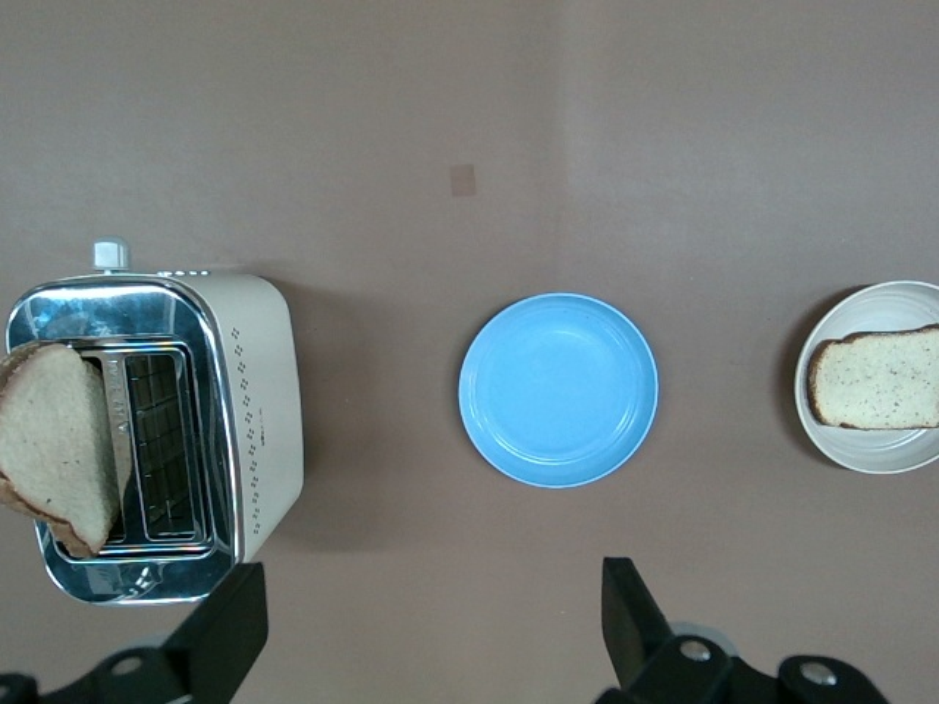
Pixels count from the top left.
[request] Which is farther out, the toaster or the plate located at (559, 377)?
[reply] The plate.
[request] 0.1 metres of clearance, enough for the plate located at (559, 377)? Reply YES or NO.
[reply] NO.
